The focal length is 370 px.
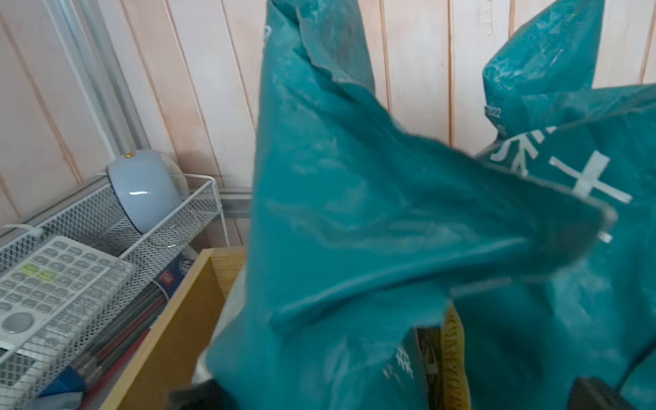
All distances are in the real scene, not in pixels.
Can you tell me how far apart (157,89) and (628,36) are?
0.55 metres

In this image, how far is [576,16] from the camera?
142 mm

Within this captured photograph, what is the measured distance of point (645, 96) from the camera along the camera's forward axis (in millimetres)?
90

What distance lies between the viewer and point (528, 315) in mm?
130

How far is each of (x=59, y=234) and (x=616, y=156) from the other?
0.51 metres

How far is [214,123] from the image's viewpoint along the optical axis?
1.696 feet

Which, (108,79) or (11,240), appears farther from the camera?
(108,79)

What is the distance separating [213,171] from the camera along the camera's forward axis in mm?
556

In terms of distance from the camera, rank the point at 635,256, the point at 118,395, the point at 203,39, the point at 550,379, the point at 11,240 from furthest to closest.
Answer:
the point at 203,39 > the point at 11,240 > the point at 118,395 > the point at 550,379 > the point at 635,256

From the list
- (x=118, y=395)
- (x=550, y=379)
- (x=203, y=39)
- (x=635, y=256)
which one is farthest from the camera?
(x=203, y=39)

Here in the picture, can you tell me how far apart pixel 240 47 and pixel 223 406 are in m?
0.42

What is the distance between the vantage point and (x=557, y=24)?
0.475ft

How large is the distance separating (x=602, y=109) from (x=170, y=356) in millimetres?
331

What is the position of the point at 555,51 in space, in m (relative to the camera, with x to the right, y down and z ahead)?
(0.099, -0.062, 0.144)

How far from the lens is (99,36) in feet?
1.58

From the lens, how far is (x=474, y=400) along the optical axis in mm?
162

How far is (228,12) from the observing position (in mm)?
438

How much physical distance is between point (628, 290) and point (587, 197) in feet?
0.10

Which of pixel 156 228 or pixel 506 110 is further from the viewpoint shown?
pixel 156 228

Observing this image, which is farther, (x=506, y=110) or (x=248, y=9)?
(x=248, y=9)

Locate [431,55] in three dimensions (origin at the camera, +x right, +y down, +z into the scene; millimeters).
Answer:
(113, -152, 384)

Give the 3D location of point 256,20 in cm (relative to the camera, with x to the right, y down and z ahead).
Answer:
(-7.7, -19.6, 43.1)

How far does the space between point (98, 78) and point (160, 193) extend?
0.17 meters
